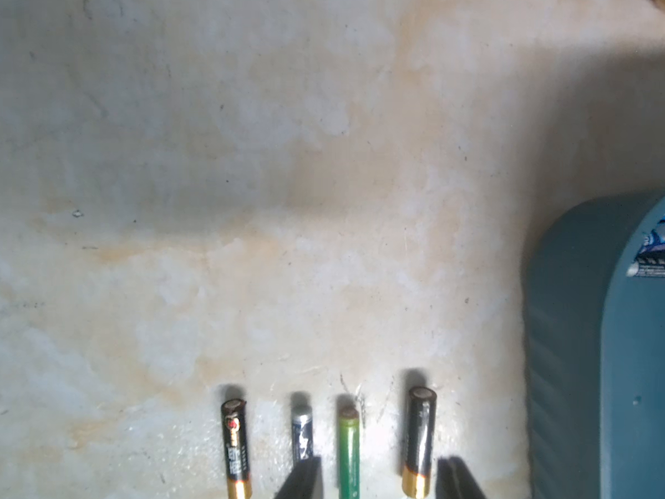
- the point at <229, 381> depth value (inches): 7
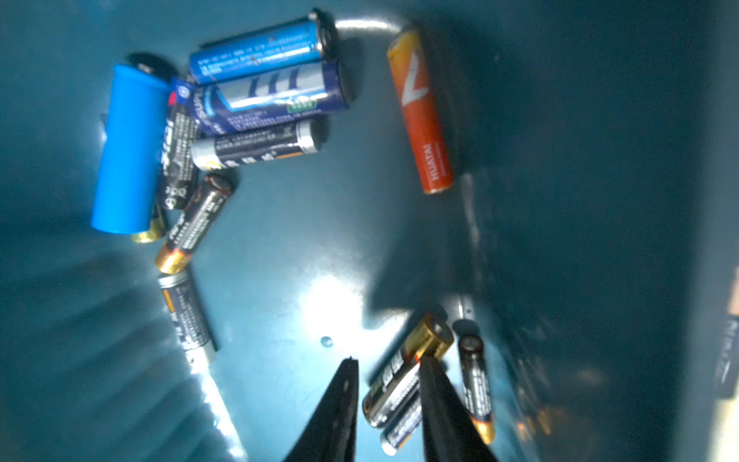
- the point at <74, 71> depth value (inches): 3
